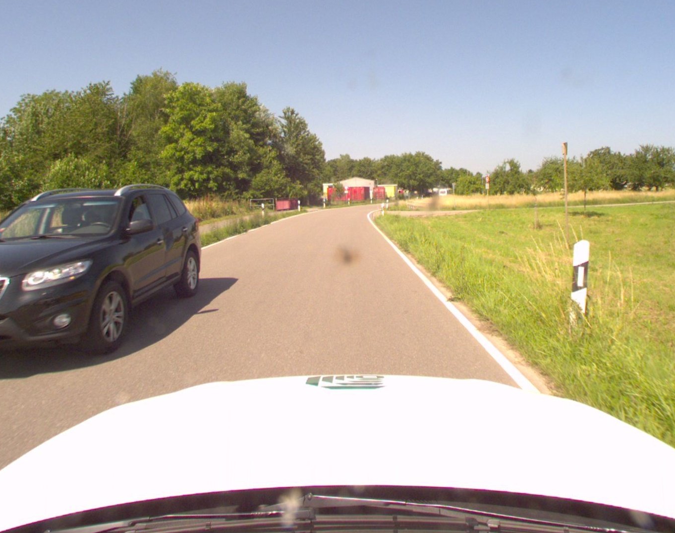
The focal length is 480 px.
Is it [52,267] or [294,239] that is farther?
[294,239]

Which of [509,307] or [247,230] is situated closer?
[509,307]

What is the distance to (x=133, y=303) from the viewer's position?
5.73 m

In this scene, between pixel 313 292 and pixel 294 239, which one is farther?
pixel 294 239

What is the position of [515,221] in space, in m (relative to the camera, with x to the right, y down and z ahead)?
(11.24, -2.89, 30.38)

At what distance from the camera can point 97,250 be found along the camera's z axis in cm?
537

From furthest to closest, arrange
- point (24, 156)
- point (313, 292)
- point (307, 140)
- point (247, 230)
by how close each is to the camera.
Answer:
point (307, 140) → point (24, 156) → point (247, 230) → point (313, 292)

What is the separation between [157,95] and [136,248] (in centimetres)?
4727

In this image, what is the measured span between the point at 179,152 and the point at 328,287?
129ft

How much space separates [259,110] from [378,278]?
4894 cm

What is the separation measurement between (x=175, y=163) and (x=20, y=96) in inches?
954

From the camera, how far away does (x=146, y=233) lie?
6222mm

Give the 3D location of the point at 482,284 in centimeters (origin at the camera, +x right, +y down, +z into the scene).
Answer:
(212, 23, 717)

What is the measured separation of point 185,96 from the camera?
4424 centimetres

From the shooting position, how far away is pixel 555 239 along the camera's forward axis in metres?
20.9

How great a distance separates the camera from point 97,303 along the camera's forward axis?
5321 millimetres

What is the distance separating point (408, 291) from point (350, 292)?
0.90 meters

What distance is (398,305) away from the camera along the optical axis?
6676 millimetres

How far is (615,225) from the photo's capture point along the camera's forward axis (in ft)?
97.7

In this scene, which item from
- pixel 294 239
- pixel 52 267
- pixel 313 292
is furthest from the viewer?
pixel 294 239

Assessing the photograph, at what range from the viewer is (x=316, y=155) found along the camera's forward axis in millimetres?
62372

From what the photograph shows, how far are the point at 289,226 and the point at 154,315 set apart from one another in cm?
1866

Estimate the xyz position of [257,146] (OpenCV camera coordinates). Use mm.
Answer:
(-8493, -12348, 49039)
